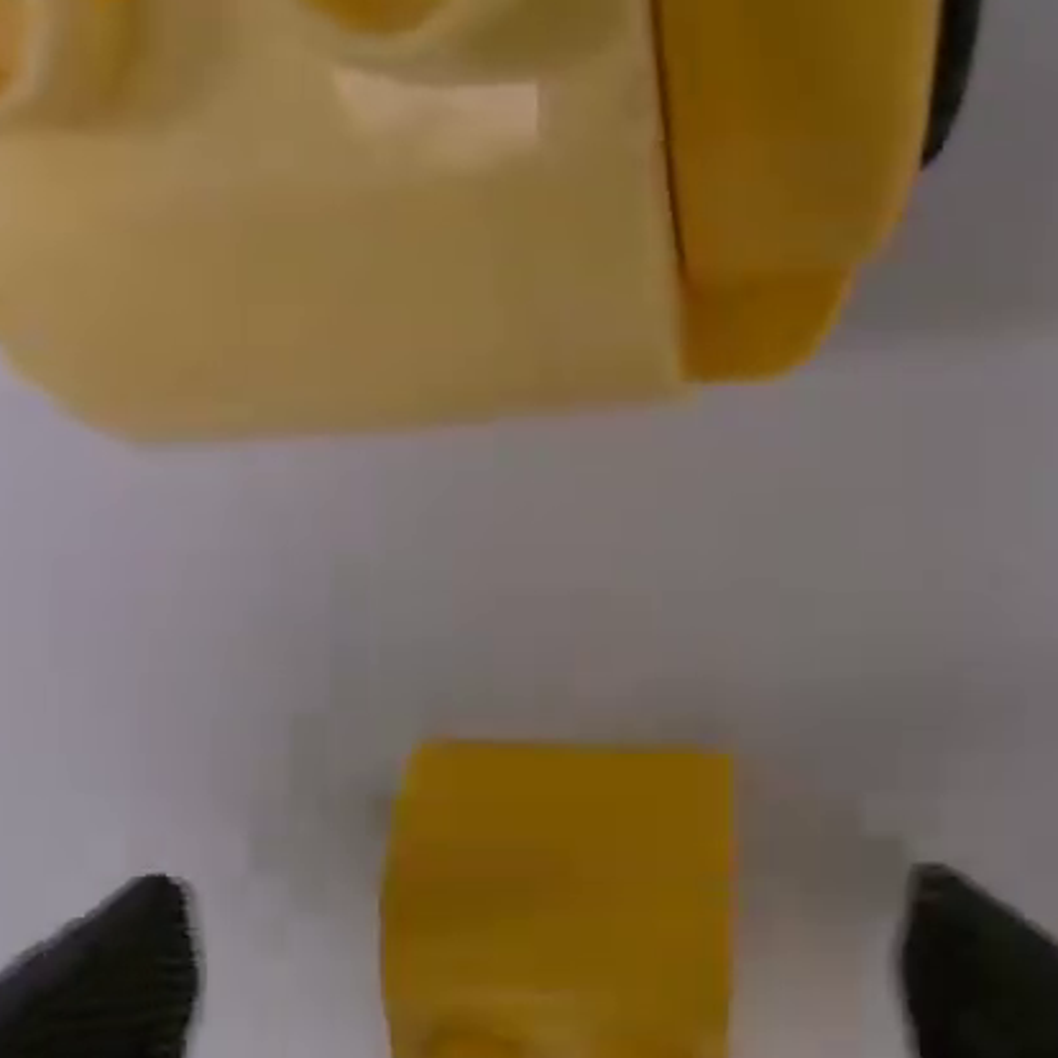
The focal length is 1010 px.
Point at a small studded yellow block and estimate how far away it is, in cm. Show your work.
Pixel: (560, 872)
Edge pixels: (382, 951), (732, 951)
Apparent size = 732 - 382 = 350 px
Actual size: about 2.9 cm
Distance = focal length * actual size / apparent size = 1010 * 2.9 / 350 = 8.4 cm
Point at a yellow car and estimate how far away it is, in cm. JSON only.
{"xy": [333, 269], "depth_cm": 4.3}
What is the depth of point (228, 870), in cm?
11.6
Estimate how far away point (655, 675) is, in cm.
9.4
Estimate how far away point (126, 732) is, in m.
0.11
